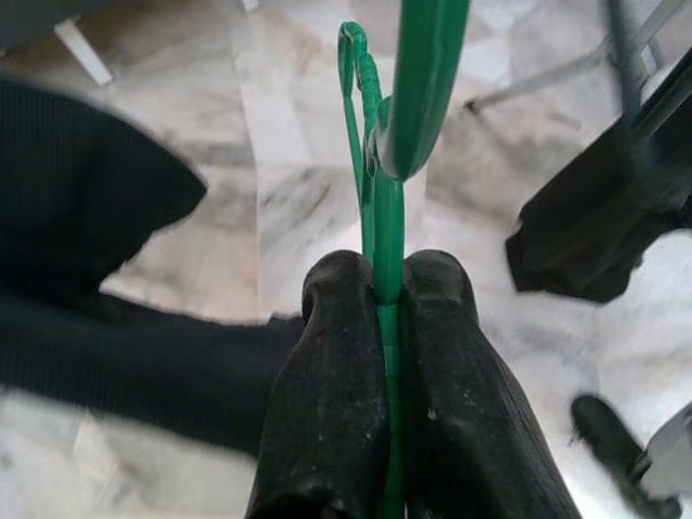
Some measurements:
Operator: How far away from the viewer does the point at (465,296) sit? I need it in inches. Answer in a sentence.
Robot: In this image, the depth of the point at (465,296) is roughly 3.1 inches.
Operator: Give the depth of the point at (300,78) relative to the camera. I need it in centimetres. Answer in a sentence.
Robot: The range from the camera to the point at (300,78) is 94.4 centimetres.
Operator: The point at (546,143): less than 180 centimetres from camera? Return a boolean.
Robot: True
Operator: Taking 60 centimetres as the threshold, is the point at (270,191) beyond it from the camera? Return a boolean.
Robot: True
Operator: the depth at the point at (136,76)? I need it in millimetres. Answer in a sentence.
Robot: Along the camera's viewing axis, the point at (136,76) is 968 millimetres out.
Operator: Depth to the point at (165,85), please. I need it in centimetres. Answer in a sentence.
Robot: The z-distance from the camera to the point at (165,85) is 95.4 centimetres.
